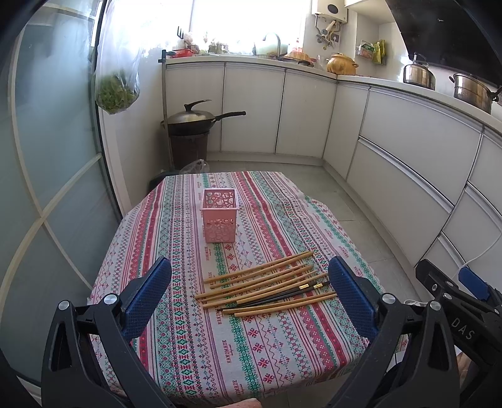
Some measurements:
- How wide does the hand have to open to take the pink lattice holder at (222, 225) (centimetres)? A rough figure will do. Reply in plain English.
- 7 cm, roughly.
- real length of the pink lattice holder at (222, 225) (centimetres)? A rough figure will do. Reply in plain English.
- Around 12 cm long.
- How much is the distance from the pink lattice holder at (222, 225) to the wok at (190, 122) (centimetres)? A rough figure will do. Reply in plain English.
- ~75 cm
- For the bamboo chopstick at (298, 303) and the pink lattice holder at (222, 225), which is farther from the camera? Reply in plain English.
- The pink lattice holder is the more distant one.
